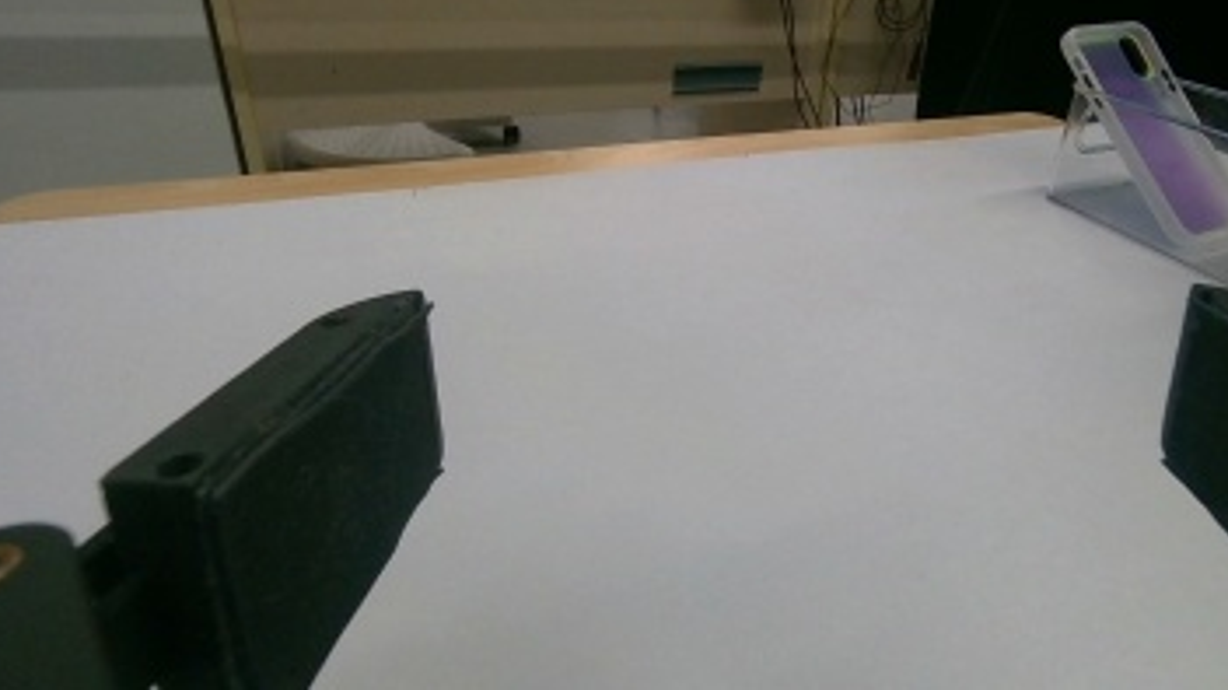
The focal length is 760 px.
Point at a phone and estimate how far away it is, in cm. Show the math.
Location: (1121, 68)
Opposite edges: (1096, 24), (1220, 248)
Apparent size = √((1220 − 1096)² + (248 − 24)²) = 256 px
Actual size ≈ 15.6 cm
Distance from the camera = focal length × actual size / apparent size = 760 × 15.6 / 256 = 46.3 cm
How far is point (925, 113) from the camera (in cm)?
155.3
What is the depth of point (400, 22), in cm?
130.1
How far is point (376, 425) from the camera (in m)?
0.079
